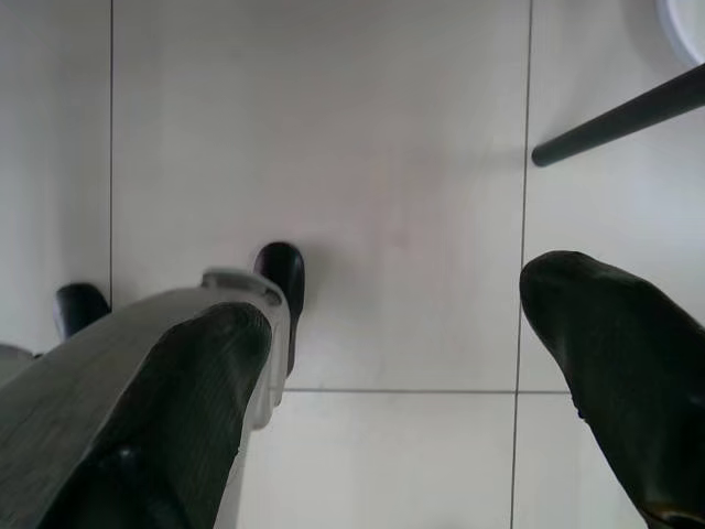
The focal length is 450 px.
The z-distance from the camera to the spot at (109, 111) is 22.4 inches.
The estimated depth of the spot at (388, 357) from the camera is 23.3 inches.
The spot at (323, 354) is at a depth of 23.2 inches.
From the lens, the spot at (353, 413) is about 24.0 inches away.
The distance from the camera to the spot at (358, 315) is 23.2 inches.
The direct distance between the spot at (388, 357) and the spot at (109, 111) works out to 19.1 inches.
